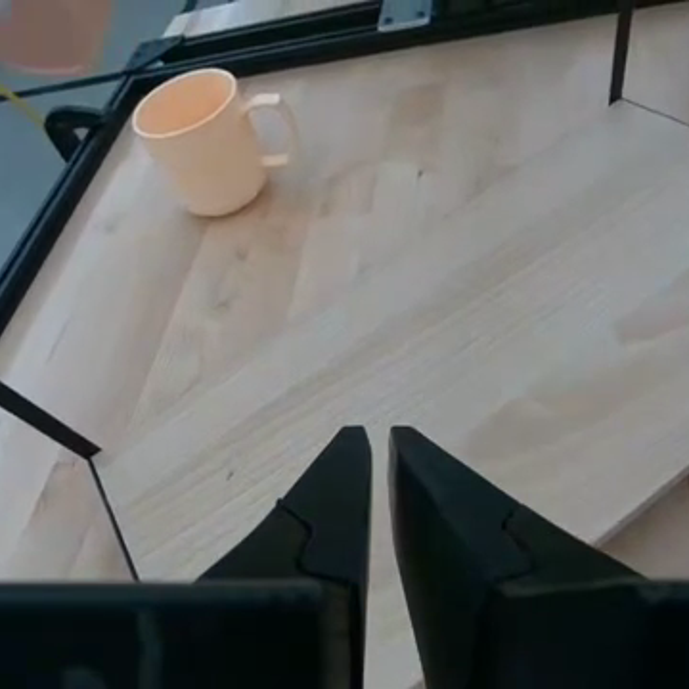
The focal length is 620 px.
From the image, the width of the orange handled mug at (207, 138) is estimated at 10.5 cm.
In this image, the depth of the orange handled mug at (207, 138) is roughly 45.5 cm.
